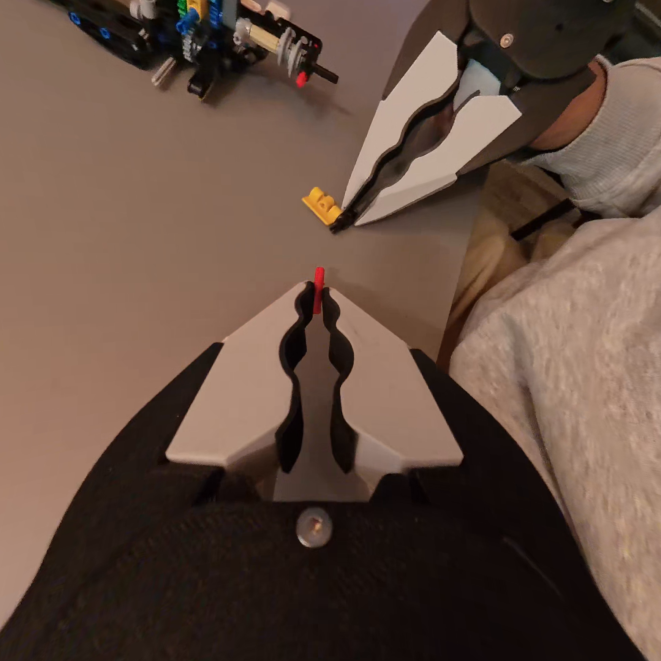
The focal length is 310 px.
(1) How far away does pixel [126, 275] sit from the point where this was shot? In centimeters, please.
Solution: 14.9
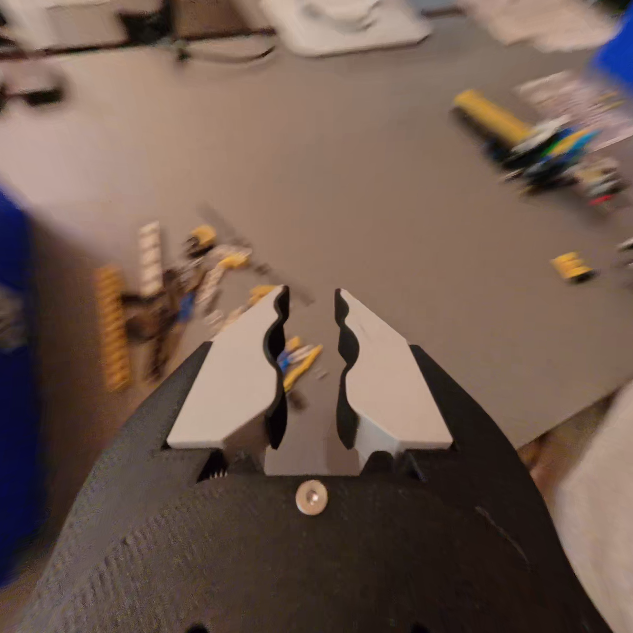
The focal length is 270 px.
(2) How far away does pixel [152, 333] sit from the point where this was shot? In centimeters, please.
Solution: 20.7
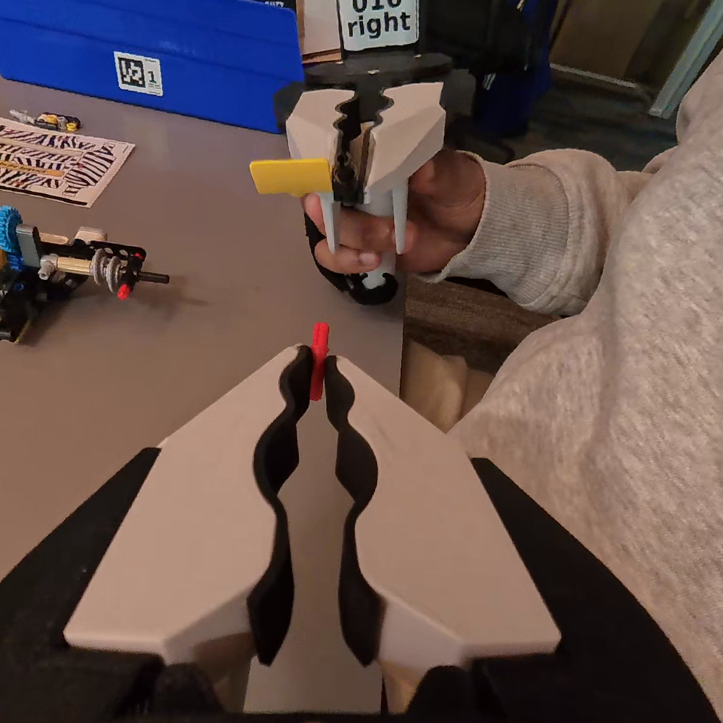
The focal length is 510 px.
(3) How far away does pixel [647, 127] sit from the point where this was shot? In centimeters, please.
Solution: 349.0
